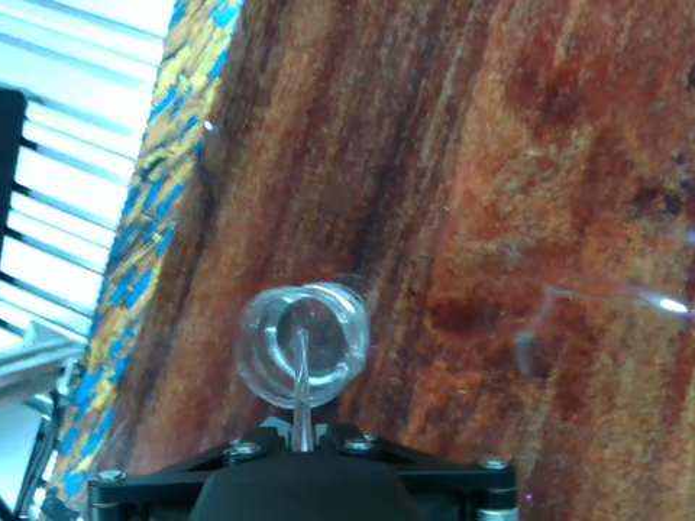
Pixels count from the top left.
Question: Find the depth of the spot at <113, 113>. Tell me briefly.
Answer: 552 millimetres or so.

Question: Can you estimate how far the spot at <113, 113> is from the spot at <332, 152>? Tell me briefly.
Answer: Best guess: 195 millimetres.

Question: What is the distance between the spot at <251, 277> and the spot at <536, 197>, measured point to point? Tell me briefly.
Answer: Straight line: 230 millimetres.

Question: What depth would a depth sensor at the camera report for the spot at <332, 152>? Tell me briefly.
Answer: 518 millimetres.

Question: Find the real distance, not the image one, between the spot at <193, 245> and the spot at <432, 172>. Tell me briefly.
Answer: roughly 204 millimetres

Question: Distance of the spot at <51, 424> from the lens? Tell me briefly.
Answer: Around 562 millimetres.

